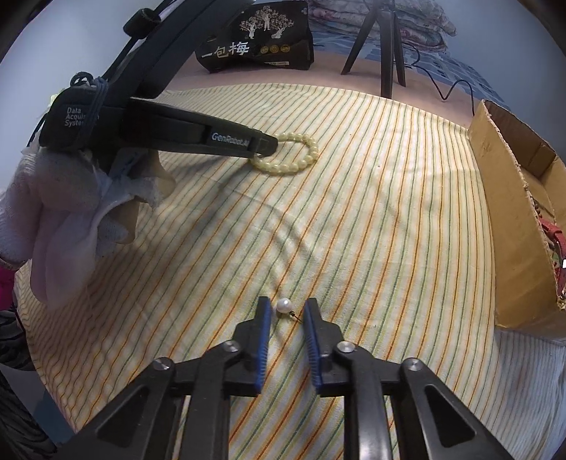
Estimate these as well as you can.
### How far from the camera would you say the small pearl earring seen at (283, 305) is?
Seen from the camera, the small pearl earring seen at (283, 305) lies at a depth of 12 cm.

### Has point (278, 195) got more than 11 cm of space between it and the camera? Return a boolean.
True

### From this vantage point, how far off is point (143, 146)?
Point (143, 146) sits 8 cm from the camera.

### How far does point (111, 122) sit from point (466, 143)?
The vector from point (466, 143) to point (111, 122) has a length of 34 cm.

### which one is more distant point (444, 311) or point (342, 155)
Checking point (444, 311) against point (342, 155), the farther from the camera turns out to be point (342, 155).

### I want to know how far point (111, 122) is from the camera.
Seen from the camera, point (111, 122) lies at a depth of 6 cm.

